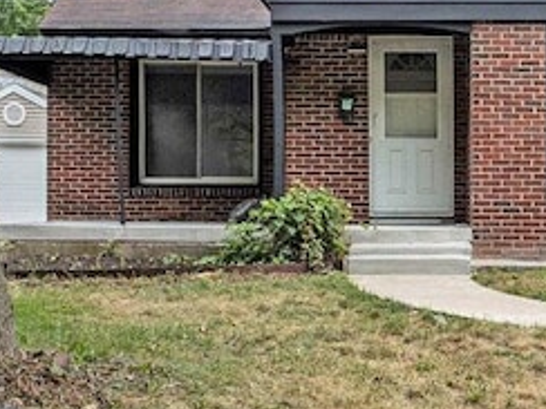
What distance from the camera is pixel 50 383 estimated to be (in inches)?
221

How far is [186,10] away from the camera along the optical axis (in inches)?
528

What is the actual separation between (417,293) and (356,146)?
3.36 meters

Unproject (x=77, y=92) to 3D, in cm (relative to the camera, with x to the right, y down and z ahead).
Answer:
(-234, -137, 1305)

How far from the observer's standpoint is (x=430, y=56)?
12065 mm

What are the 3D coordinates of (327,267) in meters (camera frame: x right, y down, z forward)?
(0.54, 0.61, 10.34)

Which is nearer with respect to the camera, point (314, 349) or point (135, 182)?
point (314, 349)

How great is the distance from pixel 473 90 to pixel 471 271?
1995 mm

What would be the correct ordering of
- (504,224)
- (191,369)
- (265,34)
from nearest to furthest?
(191,369) → (504,224) → (265,34)

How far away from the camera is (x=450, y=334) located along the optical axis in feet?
23.1

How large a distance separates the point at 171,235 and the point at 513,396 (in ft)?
23.8

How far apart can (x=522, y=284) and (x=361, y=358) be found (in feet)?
11.0

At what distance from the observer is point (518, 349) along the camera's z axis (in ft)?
21.3

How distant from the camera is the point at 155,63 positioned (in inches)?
515

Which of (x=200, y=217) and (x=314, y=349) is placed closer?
(x=314, y=349)

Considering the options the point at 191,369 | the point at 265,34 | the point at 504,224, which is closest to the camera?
the point at 191,369

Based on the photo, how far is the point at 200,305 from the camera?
8.45 meters

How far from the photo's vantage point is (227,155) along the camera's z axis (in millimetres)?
13172

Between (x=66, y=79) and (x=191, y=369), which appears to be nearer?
(x=191, y=369)

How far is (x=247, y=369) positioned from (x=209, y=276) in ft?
13.0

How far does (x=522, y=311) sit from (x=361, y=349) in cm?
185

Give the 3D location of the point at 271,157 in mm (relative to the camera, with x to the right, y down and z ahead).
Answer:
(-5, -576, 12886)

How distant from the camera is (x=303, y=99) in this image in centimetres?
1189
